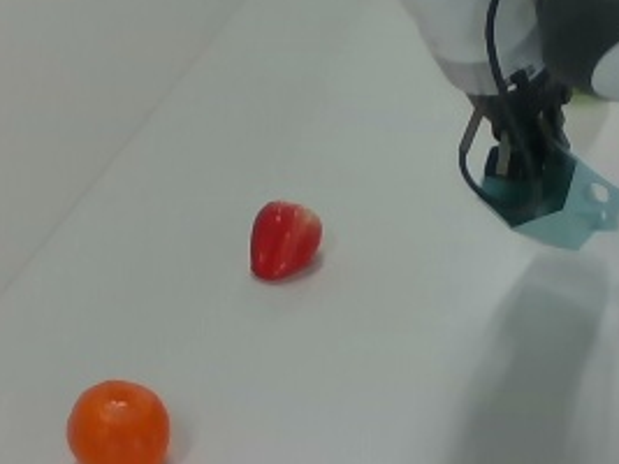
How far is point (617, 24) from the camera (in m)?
0.807
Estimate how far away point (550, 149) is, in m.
1.109
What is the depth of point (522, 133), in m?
1.054
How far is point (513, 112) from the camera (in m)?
1.019
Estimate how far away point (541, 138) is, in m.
1.083
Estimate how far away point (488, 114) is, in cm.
103.4
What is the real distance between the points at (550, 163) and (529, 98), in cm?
14.0
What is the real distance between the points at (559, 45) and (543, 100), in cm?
18.5
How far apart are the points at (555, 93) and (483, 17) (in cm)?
14.5
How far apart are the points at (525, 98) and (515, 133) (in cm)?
4.6
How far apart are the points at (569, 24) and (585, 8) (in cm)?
1.4
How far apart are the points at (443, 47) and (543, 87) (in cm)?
10.1
